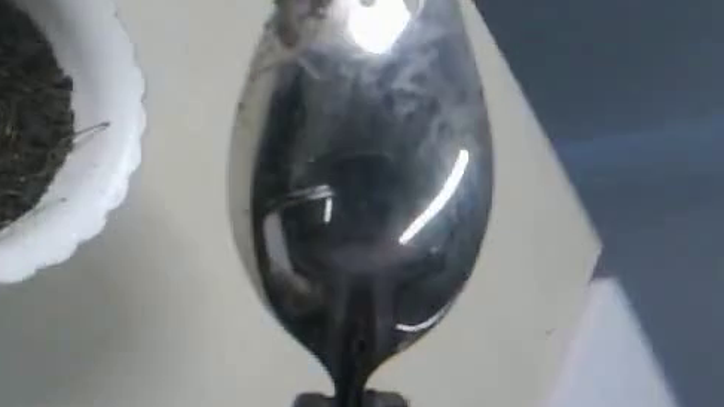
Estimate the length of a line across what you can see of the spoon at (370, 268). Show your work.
Real size ~ 3.5 cm
Opposite edges: (249, 268), (472, 268)
Size in the image = 472 - 249 = 223 px
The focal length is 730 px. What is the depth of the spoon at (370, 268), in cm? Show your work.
Distance = focal length * real size / size in the image = 730 * 3.5 / 223 = 11.5 cm
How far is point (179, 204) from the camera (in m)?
0.360
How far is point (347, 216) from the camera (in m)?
0.110
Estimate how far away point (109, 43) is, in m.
0.252
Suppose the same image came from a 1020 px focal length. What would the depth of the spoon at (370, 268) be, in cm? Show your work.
Distance = focal length * real size / size in the image = 1020 * 3.5 / 223 = 16.0 cm
